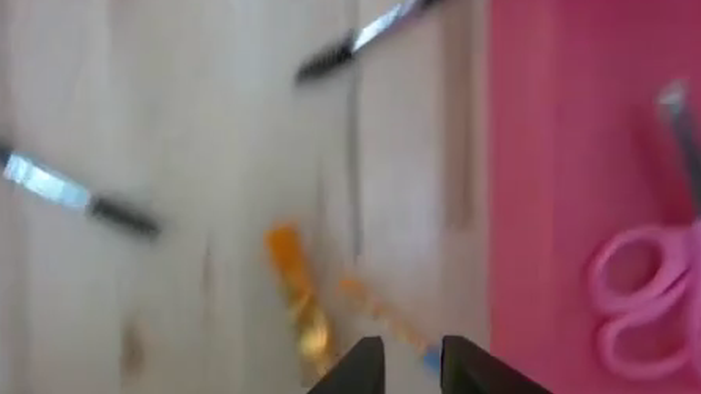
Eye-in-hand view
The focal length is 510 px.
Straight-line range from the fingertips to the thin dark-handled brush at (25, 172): 0.152 m.
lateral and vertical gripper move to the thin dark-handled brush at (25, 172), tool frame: Left 0.128 m, then up 0.026 m.
